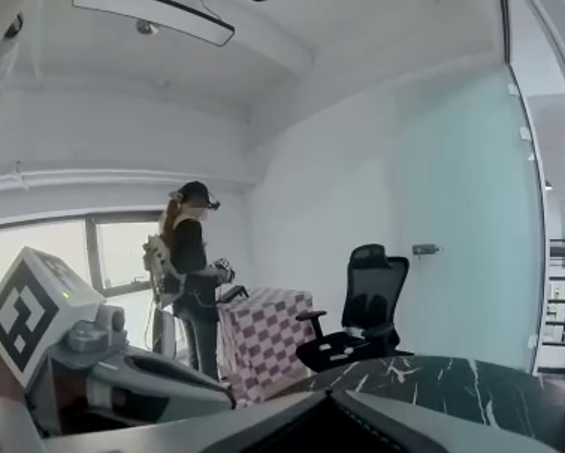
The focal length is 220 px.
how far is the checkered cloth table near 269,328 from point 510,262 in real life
1.70 meters
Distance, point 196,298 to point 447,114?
2.23 meters
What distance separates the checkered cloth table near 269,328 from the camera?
1.43 meters
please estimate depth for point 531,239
0.90 meters
